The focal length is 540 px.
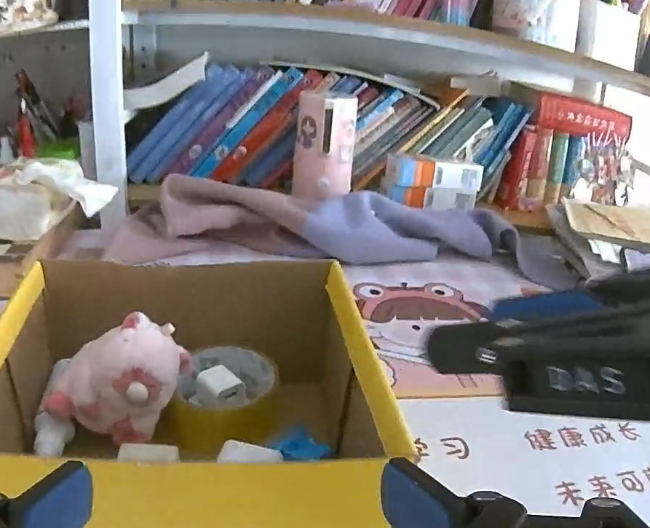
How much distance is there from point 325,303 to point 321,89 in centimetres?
46.1

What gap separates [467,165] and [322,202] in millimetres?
259

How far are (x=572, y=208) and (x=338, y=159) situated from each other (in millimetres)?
357

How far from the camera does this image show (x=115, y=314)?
40.4cm

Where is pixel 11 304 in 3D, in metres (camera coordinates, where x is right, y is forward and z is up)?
(-0.204, 0.313, -0.022)

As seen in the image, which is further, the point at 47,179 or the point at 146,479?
the point at 47,179

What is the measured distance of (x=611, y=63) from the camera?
28.76 inches

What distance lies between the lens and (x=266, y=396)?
37.6 cm

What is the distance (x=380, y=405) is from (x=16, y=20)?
0.674 metres

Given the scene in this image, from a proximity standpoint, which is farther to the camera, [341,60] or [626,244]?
[341,60]

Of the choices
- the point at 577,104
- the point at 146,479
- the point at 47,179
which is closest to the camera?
the point at 146,479

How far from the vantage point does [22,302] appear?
1.097ft

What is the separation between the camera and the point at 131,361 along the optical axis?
31.3cm

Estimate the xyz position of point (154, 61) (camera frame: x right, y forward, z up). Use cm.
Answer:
(-29.3, 90.6, 37.5)

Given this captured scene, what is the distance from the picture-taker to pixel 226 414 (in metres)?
0.357

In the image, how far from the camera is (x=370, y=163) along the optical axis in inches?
32.97

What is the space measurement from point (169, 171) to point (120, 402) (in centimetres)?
55.0

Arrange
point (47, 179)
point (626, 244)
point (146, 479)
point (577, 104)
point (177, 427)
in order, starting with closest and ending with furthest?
point (146, 479) < point (177, 427) < point (47, 179) < point (626, 244) < point (577, 104)

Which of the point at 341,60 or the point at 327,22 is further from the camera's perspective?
the point at 341,60

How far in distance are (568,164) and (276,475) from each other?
2.877 ft

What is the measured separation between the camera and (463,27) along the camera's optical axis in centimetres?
71.6

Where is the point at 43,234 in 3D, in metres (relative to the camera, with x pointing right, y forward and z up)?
(-0.321, 0.567, 0.042)

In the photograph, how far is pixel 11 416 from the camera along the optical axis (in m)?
0.300
